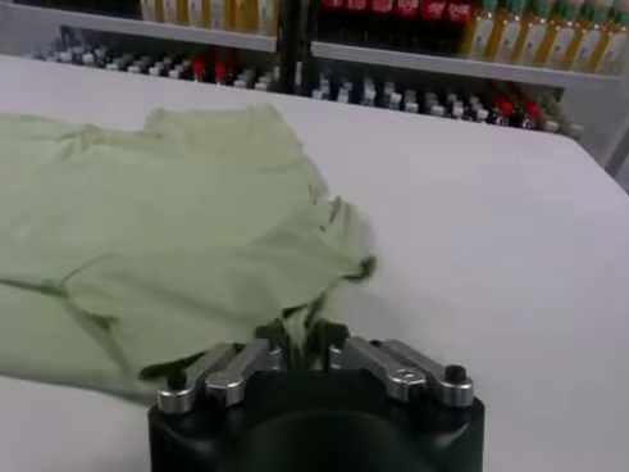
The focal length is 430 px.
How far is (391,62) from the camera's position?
127.2 cm

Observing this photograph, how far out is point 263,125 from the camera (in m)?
0.557

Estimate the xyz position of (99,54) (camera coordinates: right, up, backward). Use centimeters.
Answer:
(-72.8, 61.2, -139.4)

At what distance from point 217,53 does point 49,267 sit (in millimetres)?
1352

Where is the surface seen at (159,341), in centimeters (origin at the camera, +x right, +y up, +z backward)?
(-10.0, -6.8, -26.6)

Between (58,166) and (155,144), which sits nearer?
(58,166)

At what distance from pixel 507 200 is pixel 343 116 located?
256mm

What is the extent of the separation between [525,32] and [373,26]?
425 mm

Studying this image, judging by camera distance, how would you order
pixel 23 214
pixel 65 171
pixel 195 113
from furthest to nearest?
pixel 195 113 > pixel 65 171 > pixel 23 214

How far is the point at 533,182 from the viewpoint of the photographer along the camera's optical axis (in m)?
0.518

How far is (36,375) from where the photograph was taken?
0.240 metres

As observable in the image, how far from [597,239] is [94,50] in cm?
157.2

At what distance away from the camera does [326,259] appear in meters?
0.330

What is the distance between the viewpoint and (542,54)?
49.29 inches

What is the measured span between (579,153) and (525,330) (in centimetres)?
39.2

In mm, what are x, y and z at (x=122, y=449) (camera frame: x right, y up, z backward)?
(-101, -112, -216)

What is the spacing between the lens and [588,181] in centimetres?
53.8

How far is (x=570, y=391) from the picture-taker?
0.285 meters

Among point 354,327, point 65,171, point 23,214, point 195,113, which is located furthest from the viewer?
point 195,113

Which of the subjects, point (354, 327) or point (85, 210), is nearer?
point (354, 327)

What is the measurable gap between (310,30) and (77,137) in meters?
0.944

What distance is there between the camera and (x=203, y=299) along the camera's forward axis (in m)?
0.278

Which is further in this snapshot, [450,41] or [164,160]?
[450,41]
